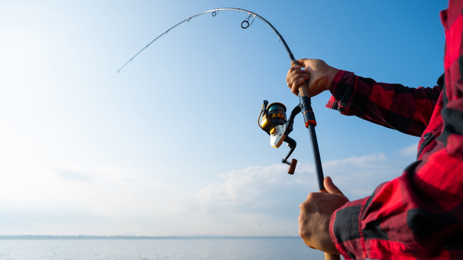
(1) With the gripper opened to 4 centimeters, will the spinning reel near (280,128) fit between the fingers? Yes or no?
Solution: No.
(2) What does the spinning reel near (280,128) measure lengthwise? Measure in cm. Just the number.
Solution: 18.3
(3) I'd like the distance from the camera to the spinning reel near (280,128). Measure in cm. Just the number.
Solution: 70.9
